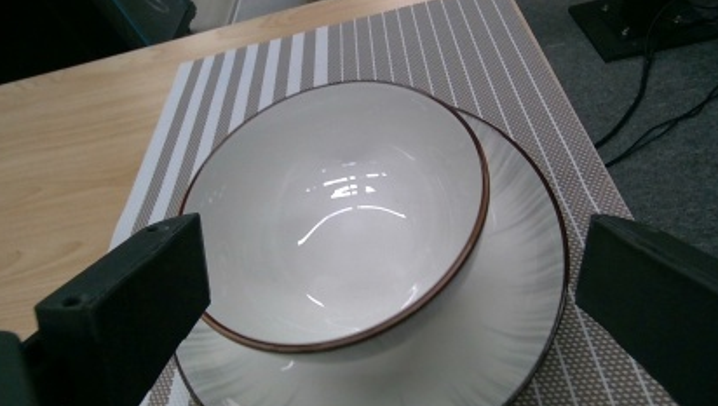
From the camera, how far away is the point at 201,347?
16.9cm

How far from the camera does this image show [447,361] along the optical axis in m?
0.157

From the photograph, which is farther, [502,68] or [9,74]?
[9,74]

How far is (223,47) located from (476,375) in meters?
0.359

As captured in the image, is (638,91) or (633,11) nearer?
(638,91)

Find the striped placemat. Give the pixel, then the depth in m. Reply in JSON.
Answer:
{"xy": [478, 53], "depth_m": 0.276}

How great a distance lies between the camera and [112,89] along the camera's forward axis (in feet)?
1.228

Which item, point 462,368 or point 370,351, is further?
point 462,368

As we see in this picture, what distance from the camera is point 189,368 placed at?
15.7 cm

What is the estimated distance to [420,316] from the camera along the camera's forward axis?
0.357ft

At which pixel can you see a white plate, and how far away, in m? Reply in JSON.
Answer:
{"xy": [504, 324], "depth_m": 0.155}

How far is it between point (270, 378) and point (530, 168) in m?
0.152

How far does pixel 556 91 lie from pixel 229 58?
0.917ft

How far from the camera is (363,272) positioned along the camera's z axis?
18.3 cm

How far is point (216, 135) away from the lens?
29.2 cm

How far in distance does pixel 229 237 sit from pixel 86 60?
1457 mm

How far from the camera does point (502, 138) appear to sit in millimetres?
187

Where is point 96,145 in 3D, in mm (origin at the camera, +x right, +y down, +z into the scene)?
(-226, -50, 324)

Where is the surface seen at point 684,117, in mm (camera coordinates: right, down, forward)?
(844, -222, 975)
